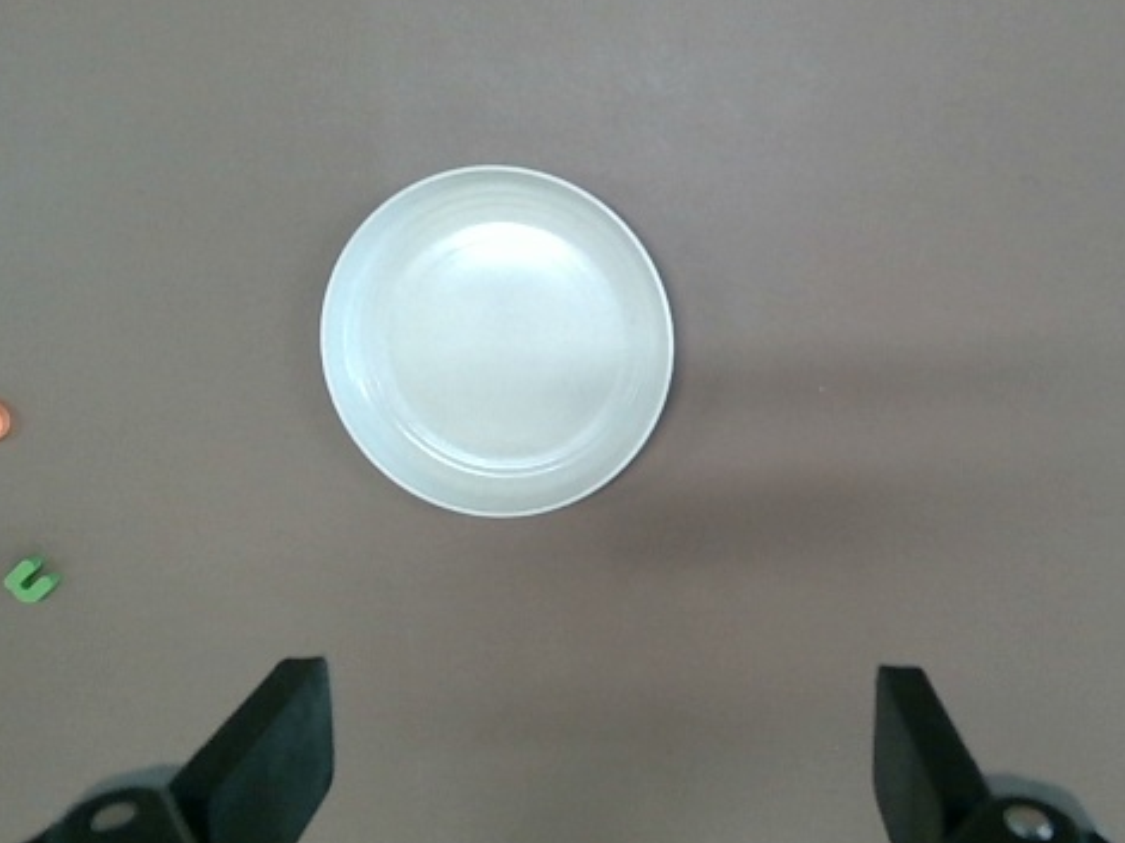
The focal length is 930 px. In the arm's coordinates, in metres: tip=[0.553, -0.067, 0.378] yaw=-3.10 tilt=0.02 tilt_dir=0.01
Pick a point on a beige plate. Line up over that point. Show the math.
Beige plate: pixel (500, 337)
Going straight down, the gripper lands at: (662, 380)
Error right in the picture ≈ -0.094 m
Error up in the picture ≈ 0.024 m
Picture right, in the arm's axes = (cos(yaw), sin(yaw)) = (cos(-3.10), sin(-3.10)) = (-0.999, -0.042)
Picture up, in the arm's axes = (-sin(yaw), cos(yaw)) = (0.042, -0.999)
Move = error right · picture right + error up · picture up = -0.094 · (-0.999, -0.042) + 0.024 · (0.042, -0.999) = (0.095, -0.020) m
Target = tip + move = (0.553, -0.067) + (0.095, -0.020) = (0.648, -0.087) m
Distance to move = √(0.095² + (-0.020)²) = 0.097 m
Lined up to begin with (within 0.02 m)? 0.097 ≥ 0.02, so no
